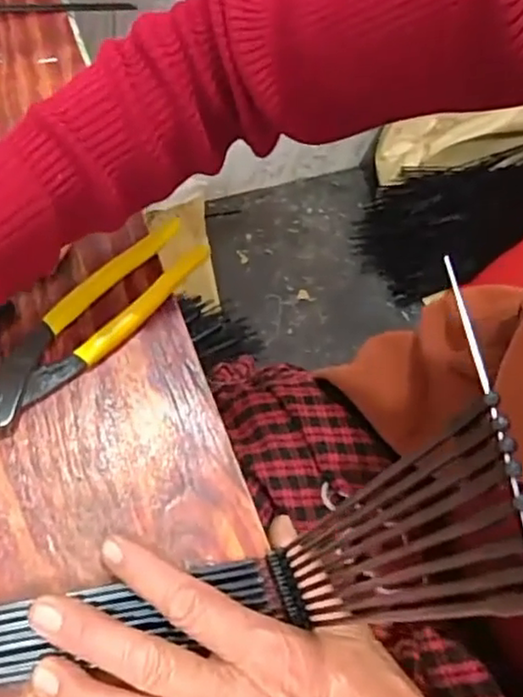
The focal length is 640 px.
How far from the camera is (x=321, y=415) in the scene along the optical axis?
0.538 metres

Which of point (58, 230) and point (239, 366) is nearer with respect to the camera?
point (58, 230)

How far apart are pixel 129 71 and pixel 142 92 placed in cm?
1.2

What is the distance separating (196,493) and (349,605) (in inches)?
3.51

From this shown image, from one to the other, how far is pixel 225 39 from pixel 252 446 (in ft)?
1.130

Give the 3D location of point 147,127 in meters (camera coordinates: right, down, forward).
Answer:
(-0.051, -0.099, 0.277)

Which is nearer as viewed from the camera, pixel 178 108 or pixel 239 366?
pixel 178 108

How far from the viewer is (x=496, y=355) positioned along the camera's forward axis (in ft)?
1.484

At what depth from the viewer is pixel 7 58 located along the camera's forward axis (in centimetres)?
44.4

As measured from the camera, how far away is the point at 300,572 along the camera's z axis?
32.5 cm

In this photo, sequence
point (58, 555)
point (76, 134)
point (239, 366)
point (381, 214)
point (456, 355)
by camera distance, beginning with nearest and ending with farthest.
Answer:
1. point (76, 134)
2. point (58, 555)
3. point (456, 355)
4. point (239, 366)
5. point (381, 214)

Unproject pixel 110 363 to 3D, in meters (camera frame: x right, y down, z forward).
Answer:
(-0.086, 0.008, 0.356)

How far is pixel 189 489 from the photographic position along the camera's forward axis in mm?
337

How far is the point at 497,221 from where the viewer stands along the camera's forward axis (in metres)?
1.258

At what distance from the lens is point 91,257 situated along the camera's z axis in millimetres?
374

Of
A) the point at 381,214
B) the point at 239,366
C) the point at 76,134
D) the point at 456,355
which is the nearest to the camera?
the point at 76,134

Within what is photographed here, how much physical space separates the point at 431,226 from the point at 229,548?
3.515ft

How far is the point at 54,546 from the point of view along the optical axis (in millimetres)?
312

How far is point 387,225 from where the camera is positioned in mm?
1302

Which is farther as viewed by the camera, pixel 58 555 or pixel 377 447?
pixel 377 447

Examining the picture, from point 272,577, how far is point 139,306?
6.28 inches

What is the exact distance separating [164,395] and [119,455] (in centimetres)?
4.1

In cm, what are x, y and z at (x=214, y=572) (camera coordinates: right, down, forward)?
(-2.4, 10.7, 31.8)
